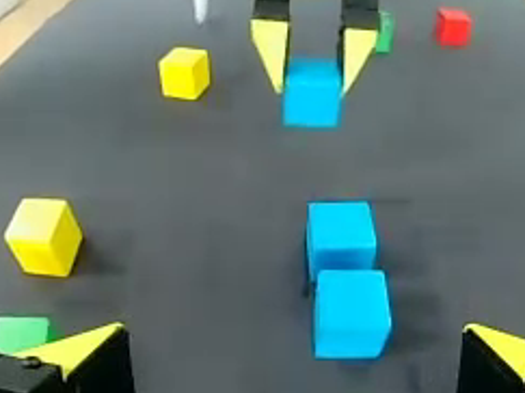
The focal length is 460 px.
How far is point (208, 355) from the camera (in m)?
0.193
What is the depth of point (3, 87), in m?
0.368
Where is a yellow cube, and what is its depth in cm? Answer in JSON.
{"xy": [42, 236], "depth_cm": 20.0}
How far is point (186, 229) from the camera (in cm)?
25.1
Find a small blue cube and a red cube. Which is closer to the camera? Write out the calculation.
Small blue cube: pixel (353, 322), depth ≈ 17.9 cm
Red cube: pixel (454, 24), depth ≈ 44.6 cm
Compare the depths: 17.9 < 44.6
Closer: small blue cube
